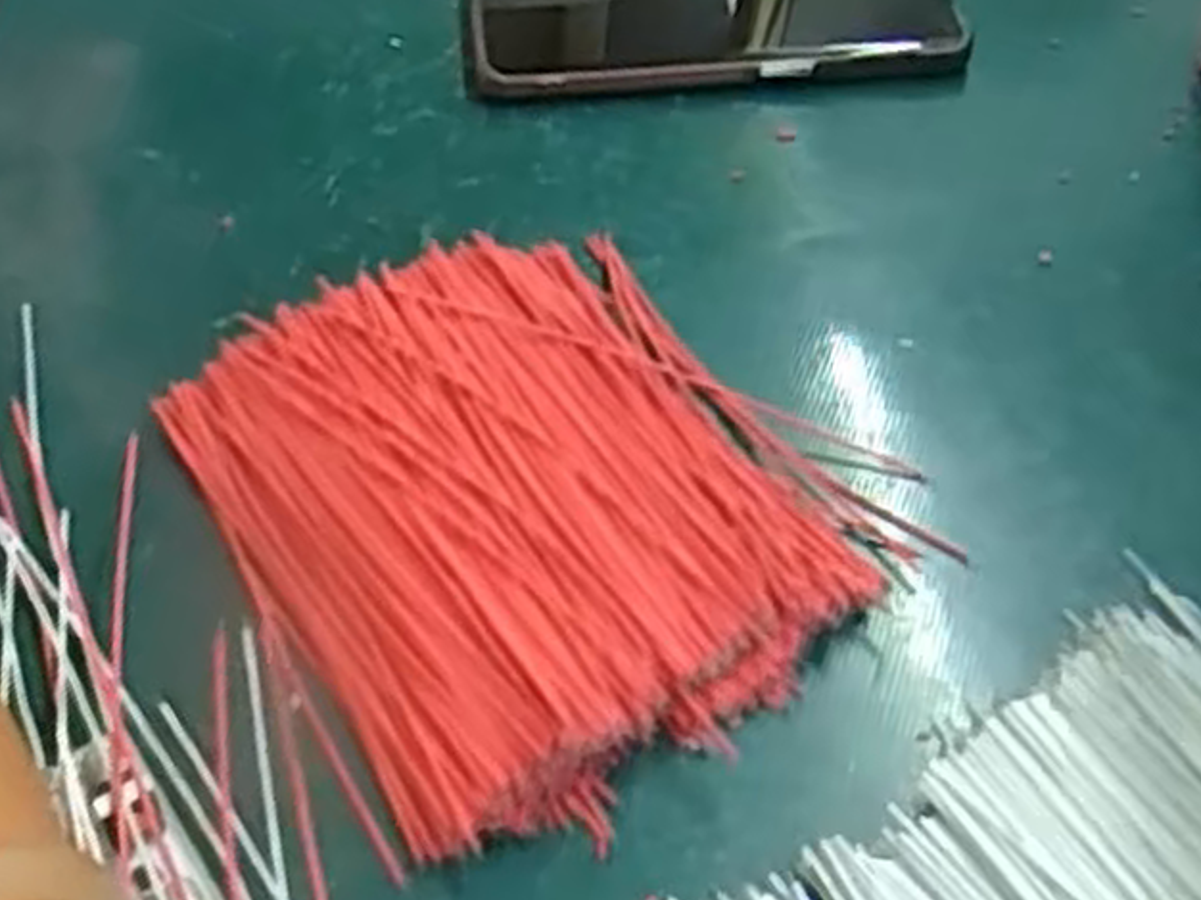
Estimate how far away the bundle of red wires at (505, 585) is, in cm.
36.2
